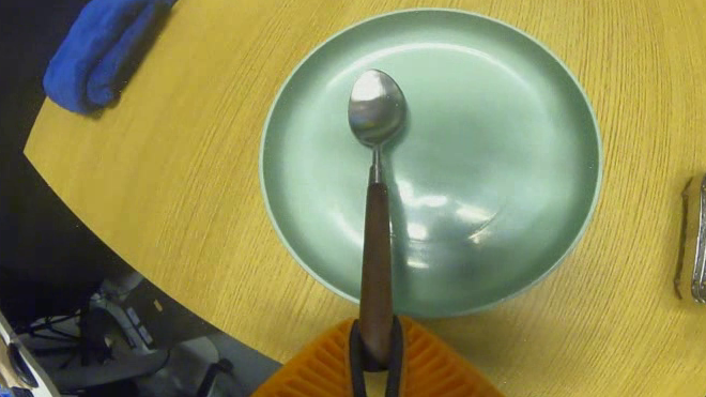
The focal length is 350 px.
1. how much deeper in the frame is pixel 284,277 than pixel 466,309
(in cm) Just the number.
5.8
2. how much deeper in the frame is pixel 300,95 than pixel 412,311
(in cm) Just the number.
4.8
3. how much deeper in the frame is pixel 179,112 than pixel 626,345
(in cm) Just the number.
13.2
4. What's the camera's distance to pixel 140,227 in cm? Just the number.
27.5
